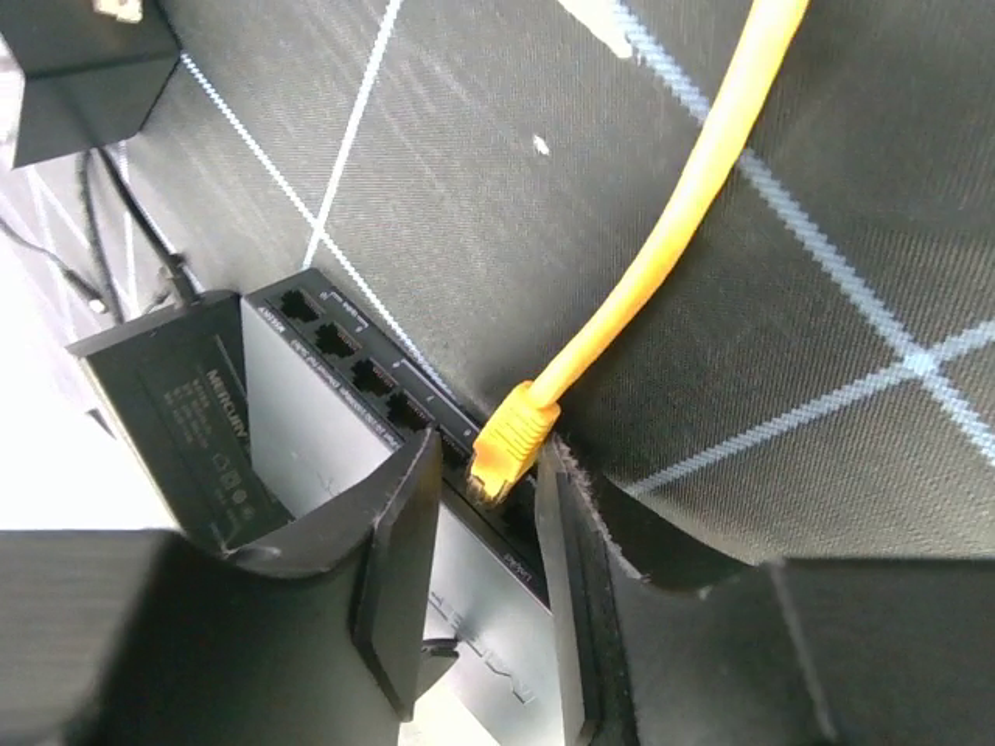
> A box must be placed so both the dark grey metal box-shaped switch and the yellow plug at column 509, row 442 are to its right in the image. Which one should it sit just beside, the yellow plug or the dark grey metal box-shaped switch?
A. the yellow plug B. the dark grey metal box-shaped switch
B
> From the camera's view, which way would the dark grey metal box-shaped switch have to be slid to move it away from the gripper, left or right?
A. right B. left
B
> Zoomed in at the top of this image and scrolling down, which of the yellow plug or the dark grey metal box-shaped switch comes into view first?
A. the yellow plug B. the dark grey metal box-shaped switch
B
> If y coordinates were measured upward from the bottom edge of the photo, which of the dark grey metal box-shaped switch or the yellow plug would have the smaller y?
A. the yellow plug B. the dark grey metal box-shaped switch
A
